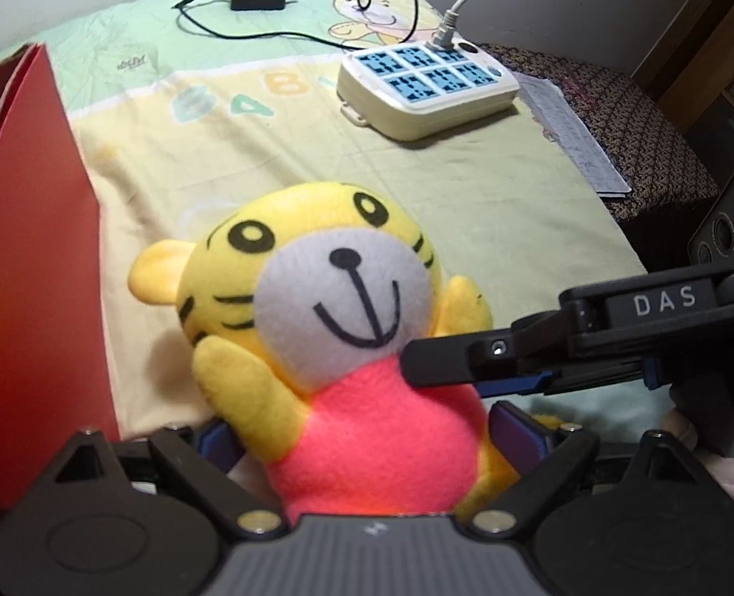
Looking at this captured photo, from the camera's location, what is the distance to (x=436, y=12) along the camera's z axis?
1.422ft

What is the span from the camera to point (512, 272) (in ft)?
0.85

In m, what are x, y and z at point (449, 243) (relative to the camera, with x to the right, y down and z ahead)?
(0.054, -0.036, 0.258)

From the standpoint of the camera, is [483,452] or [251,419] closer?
[251,419]

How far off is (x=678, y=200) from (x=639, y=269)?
0.57 m

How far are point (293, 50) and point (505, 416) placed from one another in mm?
367

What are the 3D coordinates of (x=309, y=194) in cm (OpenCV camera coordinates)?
(-2.2, -3.9, 14.5)

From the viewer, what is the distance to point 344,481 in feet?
0.40

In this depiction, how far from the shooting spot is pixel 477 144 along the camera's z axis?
0.31 m

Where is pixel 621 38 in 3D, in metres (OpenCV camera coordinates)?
(0.689, -0.721, 0.755)

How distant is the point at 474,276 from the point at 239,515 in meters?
0.22

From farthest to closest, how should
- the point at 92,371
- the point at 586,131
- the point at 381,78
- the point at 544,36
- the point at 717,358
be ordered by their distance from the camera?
the point at 544,36
the point at 586,131
the point at 381,78
the point at 92,371
the point at 717,358

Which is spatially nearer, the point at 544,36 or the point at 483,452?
the point at 483,452

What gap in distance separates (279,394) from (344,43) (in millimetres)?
371

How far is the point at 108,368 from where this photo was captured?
7.00 inches

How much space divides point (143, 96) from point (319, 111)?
155 millimetres

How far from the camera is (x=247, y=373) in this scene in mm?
120

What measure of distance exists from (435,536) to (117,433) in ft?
0.57

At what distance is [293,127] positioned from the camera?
278 mm

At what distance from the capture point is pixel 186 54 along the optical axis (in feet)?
0.99

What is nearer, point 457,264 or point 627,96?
point 457,264

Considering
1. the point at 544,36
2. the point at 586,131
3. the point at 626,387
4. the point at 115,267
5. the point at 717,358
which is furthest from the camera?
the point at 544,36

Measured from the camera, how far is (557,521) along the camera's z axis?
0.05 m
